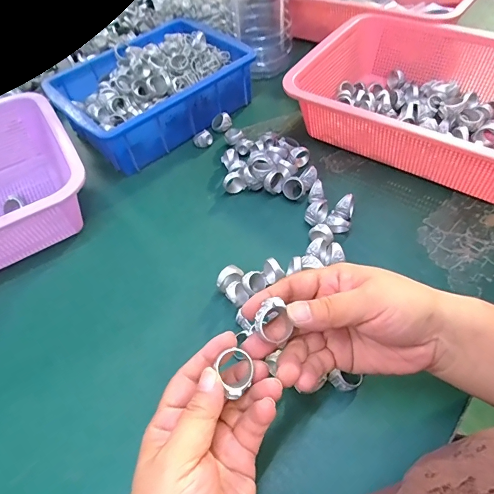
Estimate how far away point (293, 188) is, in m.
0.42
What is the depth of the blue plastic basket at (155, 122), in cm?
53.4
